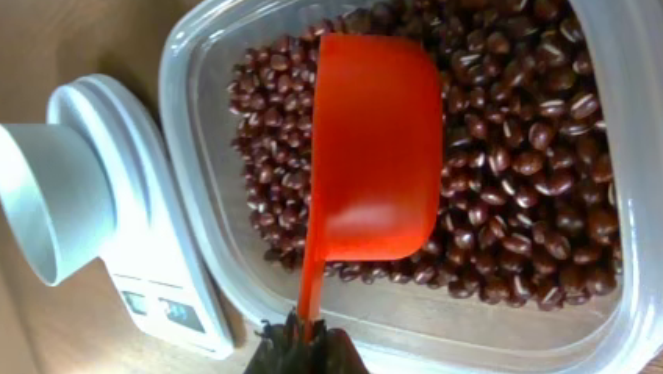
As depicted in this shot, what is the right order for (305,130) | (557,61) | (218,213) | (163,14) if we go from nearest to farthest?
(557,61), (305,130), (218,213), (163,14)

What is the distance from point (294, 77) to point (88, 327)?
625 mm

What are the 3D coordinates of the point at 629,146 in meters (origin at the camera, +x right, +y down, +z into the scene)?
(0.049, -0.007, 0.085)

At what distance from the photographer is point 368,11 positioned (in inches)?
5.96

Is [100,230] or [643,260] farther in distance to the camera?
[100,230]

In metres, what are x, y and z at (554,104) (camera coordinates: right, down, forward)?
(0.051, -0.019, 0.117)

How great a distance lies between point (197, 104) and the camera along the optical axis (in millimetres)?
187

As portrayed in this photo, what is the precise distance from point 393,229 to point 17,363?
47.66 inches

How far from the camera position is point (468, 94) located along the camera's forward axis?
137mm

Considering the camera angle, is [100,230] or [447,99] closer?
[447,99]

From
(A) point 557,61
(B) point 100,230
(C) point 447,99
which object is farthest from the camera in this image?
(B) point 100,230

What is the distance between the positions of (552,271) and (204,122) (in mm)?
129

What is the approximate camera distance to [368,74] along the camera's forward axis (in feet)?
0.387

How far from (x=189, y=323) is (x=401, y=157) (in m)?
0.308

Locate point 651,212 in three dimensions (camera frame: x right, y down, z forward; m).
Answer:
(0.053, 0.004, 0.086)

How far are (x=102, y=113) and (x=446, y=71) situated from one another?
0.868ft

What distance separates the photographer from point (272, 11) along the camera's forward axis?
15.3 centimetres

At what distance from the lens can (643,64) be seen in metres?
0.080

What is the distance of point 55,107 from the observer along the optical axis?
378mm

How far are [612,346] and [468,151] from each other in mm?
59

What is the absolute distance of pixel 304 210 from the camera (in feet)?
0.603

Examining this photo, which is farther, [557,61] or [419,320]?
[419,320]

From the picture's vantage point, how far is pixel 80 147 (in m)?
0.339
